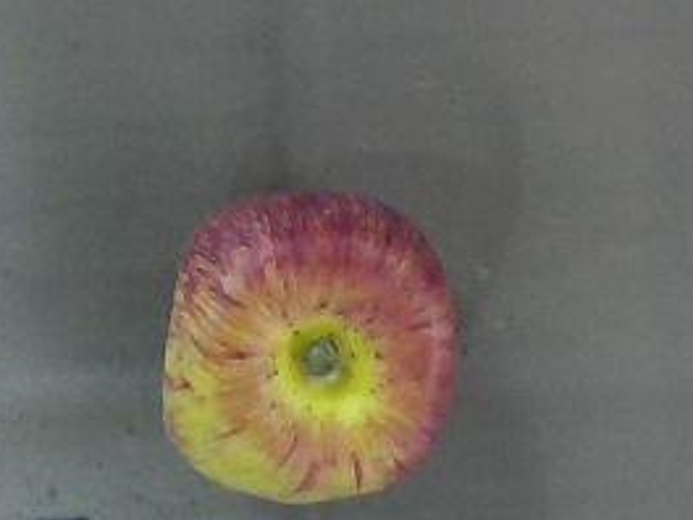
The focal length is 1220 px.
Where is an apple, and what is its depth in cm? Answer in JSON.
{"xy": [313, 321], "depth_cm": 24.9}
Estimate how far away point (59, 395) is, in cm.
30.9
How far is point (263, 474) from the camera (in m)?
0.246
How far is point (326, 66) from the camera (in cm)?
30.9
